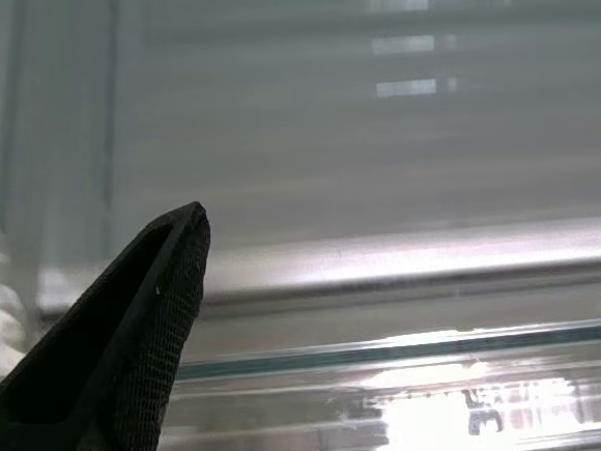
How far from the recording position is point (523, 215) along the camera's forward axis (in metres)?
0.320

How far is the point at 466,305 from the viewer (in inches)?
13.99

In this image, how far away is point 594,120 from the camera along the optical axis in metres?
0.315

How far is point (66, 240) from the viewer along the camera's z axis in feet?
1.076

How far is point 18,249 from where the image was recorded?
1.065 feet

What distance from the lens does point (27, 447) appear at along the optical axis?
0.074 meters
